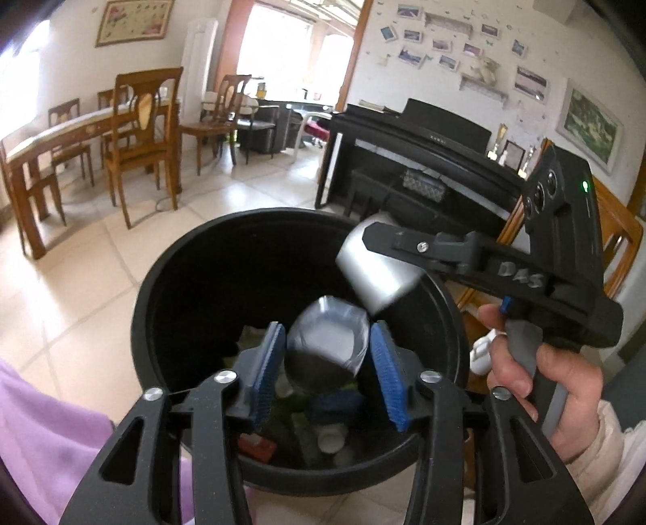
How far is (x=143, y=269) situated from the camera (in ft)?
3.370

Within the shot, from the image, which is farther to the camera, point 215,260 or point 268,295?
point 268,295

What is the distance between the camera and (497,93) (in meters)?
1.098

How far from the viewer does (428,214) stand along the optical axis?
112.4 cm

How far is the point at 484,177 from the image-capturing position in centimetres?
104.2

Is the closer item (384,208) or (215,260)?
(215,260)

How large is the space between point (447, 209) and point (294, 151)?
2.167 m

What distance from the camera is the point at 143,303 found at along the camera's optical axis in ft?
0.461

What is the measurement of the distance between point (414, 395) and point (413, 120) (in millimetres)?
1643

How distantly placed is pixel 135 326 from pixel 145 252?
1321 millimetres

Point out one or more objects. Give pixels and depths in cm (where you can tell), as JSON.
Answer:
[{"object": "crumpled silver wrapper", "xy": [328, 342], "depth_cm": 11.2}, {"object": "dining table", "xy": [72, 133]}, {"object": "black bin", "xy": [162, 291], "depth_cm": 16.8}, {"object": "piano", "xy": [423, 138], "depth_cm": 116.7}]

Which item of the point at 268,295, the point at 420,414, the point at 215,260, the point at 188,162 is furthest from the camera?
the point at 188,162

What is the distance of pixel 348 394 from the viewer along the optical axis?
0.318 m

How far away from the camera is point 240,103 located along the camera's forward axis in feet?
6.054

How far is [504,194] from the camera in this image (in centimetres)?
100.2

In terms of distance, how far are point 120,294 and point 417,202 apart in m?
1.503

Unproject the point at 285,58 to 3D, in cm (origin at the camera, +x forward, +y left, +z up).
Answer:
(280.4, 60.2, 330.1)

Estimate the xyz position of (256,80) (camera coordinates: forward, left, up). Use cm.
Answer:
(221.9, 78.7, 221.3)
